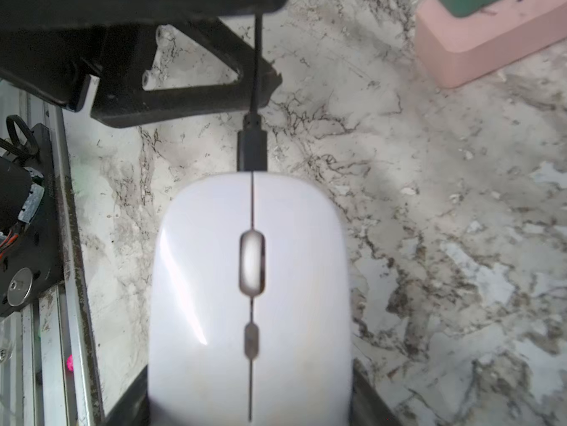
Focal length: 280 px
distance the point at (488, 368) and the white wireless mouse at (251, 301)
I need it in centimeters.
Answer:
11.5 cm.
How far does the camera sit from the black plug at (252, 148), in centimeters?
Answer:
10.2 cm.
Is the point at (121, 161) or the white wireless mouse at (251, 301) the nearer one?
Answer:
The white wireless mouse at (251, 301).
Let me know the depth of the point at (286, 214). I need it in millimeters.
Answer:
80 mm.
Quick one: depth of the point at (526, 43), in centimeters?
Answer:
16.4 cm.
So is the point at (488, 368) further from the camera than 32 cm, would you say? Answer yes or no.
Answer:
No.
